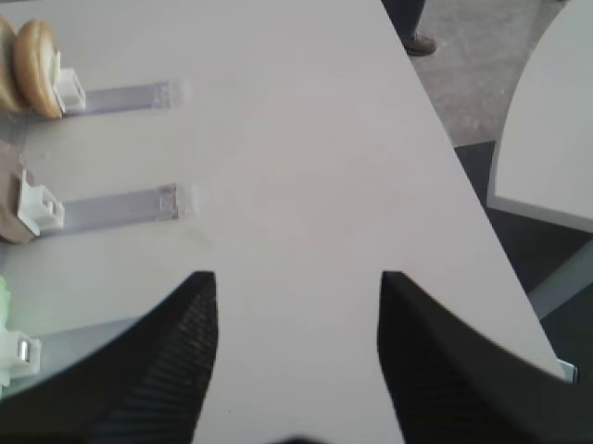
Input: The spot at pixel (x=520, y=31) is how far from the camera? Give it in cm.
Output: ~183.5 centimetres
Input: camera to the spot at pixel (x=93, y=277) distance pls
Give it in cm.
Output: ~38.6 centimetres
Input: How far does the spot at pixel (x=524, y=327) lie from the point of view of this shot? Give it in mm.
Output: ~377 millimetres
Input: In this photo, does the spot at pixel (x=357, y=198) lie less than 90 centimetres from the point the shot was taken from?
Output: yes
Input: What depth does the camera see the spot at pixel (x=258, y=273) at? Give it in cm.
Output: ~39.5 centimetres
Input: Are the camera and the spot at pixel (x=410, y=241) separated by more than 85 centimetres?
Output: no
